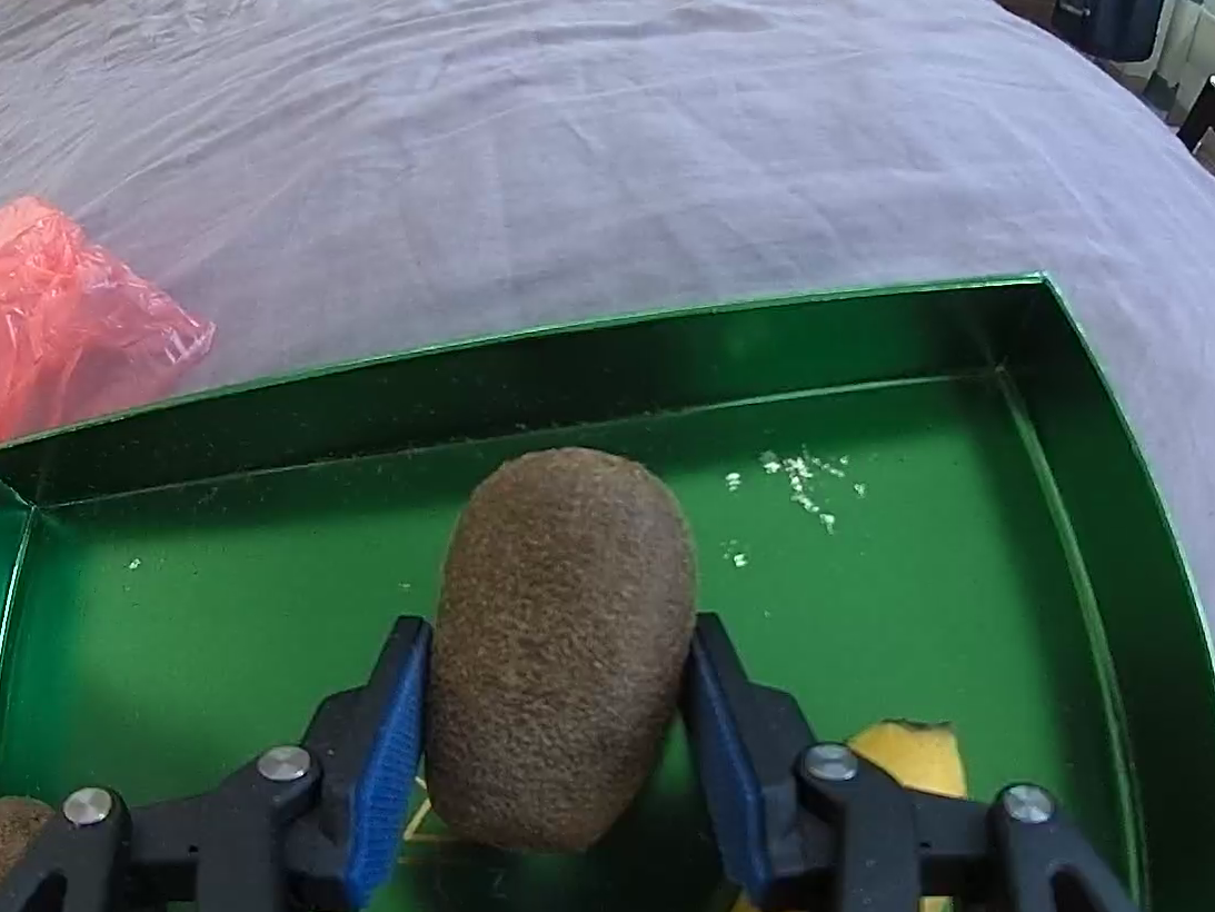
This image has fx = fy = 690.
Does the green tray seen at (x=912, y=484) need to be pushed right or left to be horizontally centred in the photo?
Left
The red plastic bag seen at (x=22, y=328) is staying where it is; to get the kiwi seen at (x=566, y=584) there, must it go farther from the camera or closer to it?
Farther
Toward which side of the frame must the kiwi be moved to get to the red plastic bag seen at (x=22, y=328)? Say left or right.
Left
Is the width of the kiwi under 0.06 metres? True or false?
True
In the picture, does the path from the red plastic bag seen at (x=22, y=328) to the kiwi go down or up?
Down
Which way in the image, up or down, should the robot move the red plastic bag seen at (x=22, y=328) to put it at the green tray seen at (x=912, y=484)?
Down
